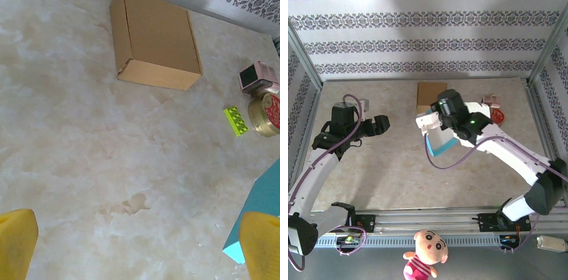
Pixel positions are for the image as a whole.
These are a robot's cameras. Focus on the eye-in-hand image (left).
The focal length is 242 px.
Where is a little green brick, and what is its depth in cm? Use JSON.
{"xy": [237, 120], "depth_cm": 51.3}
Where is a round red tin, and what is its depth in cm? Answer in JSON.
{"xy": [269, 113], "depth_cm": 53.1}
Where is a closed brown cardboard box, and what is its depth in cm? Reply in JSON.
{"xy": [156, 38], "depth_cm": 41.3}
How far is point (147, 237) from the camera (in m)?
0.340
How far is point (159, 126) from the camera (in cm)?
41.9
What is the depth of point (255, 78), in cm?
54.2
